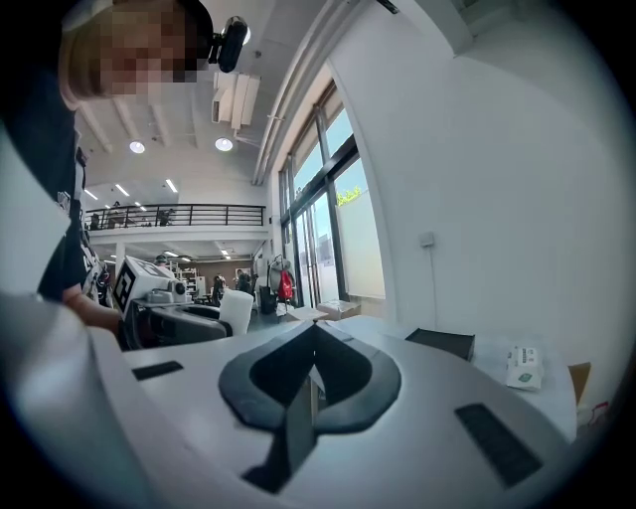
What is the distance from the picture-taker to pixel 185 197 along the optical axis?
400.1cm

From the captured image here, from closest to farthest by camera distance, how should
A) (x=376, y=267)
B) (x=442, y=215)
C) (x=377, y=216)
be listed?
(x=442, y=215)
(x=377, y=216)
(x=376, y=267)

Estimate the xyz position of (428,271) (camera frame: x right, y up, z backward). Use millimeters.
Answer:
(693, -129, -813)

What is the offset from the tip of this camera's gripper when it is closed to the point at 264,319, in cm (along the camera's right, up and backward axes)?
(-130.7, -163.2, -330.1)

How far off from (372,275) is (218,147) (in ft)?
17.86

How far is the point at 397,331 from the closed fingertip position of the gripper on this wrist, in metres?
0.86

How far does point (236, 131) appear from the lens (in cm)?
345.3

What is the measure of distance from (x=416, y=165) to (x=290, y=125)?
3.63 meters

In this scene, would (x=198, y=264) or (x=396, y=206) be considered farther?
(x=198, y=264)

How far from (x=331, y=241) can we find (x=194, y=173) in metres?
5.64

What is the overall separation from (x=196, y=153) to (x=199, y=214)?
8.094 feet

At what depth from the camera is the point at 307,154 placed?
10.731 ft

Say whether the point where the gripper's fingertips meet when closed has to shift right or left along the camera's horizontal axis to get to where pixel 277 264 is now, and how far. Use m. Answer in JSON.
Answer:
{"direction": "left", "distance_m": 0.931}

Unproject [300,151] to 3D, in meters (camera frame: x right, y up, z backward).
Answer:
(-0.474, 2.705, -3.621)

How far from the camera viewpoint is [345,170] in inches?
79.45

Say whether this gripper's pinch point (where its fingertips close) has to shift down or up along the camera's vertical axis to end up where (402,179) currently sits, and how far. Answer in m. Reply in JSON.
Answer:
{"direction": "up", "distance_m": 0.568}

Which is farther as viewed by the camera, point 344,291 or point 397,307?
point 344,291

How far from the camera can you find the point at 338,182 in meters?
2.18

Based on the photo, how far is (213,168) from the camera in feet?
14.55

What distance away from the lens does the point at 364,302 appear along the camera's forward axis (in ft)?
6.06

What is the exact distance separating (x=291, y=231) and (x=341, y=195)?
1876 mm

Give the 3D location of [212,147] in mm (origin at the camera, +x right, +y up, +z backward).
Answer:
(-3724, 3652, -4000)

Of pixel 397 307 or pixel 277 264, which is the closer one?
pixel 397 307

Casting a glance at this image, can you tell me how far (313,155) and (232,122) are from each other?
9.051 ft

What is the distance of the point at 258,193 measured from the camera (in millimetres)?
5209

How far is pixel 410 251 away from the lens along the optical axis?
923 millimetres

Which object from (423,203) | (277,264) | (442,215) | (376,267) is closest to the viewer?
(442,215)
